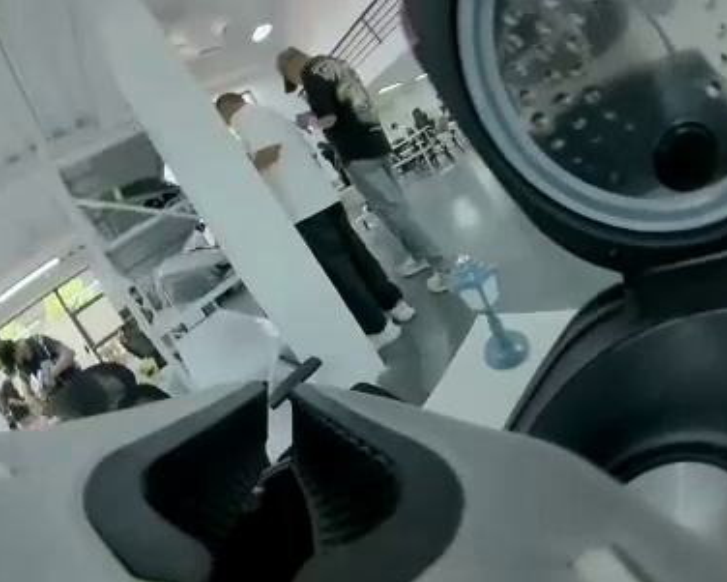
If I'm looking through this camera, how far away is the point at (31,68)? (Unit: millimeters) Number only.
690
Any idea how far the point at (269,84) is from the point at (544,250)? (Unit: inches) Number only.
270.7
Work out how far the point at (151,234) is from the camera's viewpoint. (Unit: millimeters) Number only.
1142
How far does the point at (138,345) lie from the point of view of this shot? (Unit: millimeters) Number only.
2432
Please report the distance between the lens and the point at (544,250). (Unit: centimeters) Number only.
152.7
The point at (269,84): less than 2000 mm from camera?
no
